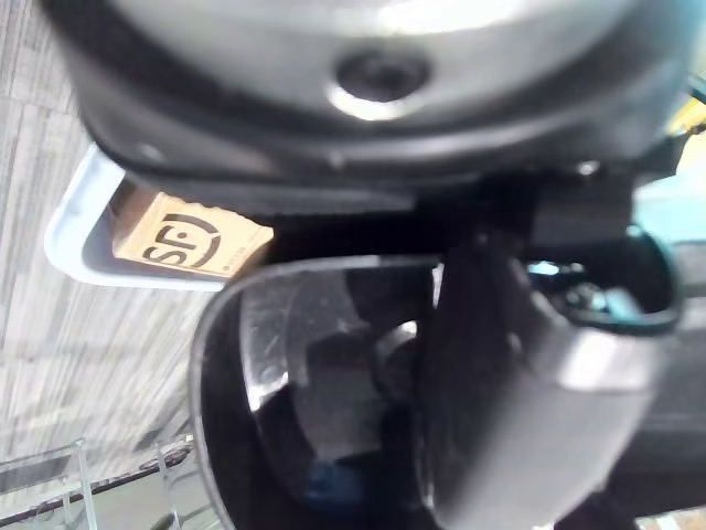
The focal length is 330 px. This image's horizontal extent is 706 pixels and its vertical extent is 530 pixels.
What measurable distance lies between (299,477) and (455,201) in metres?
0.12

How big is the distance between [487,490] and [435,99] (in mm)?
62

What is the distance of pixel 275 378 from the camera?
119mm

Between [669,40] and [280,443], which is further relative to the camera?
[280,443]

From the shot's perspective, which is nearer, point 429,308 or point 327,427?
point 429,308

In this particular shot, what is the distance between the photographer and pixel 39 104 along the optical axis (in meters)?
0.63

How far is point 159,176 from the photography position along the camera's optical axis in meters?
0.05

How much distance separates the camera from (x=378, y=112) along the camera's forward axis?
45 millimetres

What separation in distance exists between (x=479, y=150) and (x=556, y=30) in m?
0.01

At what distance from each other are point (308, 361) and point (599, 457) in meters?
0.09

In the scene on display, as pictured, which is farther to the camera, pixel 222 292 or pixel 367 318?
pixel 367 318

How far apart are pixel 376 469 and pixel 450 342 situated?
0.09 meters

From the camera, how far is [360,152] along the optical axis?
0.05 m

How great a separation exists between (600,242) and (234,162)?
0.06 meters

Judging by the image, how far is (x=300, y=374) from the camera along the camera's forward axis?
12.0 cm

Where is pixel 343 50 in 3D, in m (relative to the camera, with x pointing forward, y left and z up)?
(0.040, 0.003, 0.029)

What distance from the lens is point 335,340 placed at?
0.374 ft

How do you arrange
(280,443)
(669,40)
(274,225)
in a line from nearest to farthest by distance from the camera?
(669,40), (274,225), (280,443)

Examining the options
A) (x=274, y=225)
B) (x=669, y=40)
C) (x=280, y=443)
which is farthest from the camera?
(x=280, y=443)

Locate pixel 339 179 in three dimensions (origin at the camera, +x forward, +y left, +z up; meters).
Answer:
(0.052, 0.004, 0.017)

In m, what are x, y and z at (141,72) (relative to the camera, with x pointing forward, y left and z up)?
(0.043, 0.030, 0.028)

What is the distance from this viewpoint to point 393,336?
0.11 metres

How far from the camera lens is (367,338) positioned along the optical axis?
112mm
